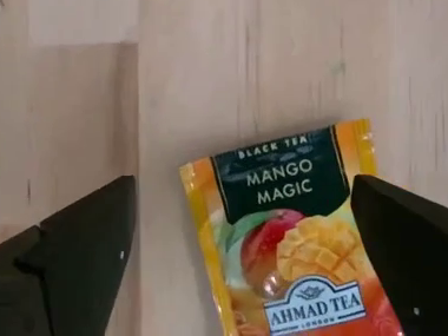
By my estimate, the orange tea sachet @ (297,248) is 132 millimeters from the camera.
The side of the gripper that the orange tea sachet @ (297,248) is on is the right.
To line the gripper up with the orange tea sachet @ (297,248) in its own frame, it must move 31 millimeters down.
